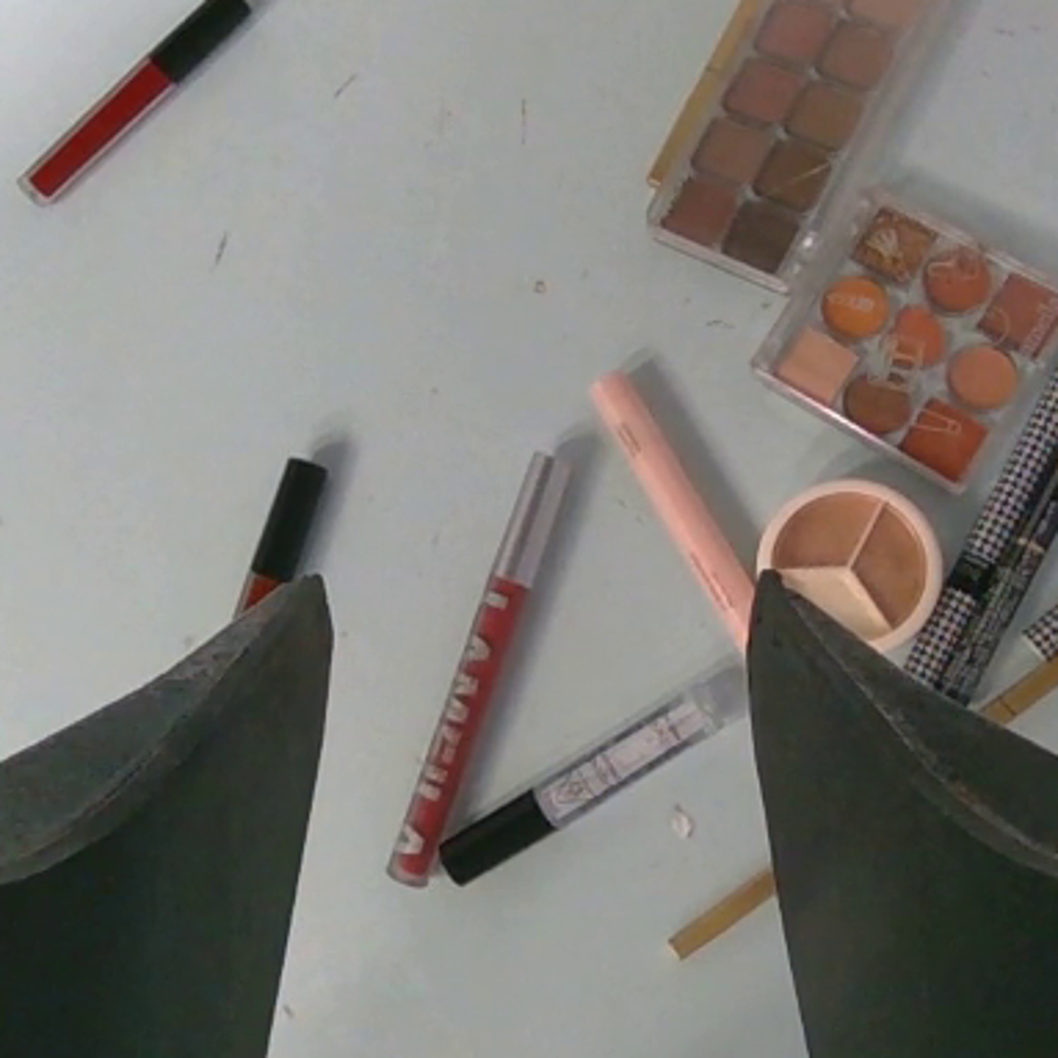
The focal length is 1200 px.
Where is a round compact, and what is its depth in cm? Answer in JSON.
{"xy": [849, 551], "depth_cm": 32.7}
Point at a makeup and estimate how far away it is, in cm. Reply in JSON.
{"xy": [222, 12], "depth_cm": 41.6}
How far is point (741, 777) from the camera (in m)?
0.337
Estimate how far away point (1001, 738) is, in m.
0.095
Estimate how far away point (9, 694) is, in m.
0.401
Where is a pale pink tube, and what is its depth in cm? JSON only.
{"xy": [719, 570], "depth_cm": 33.8}
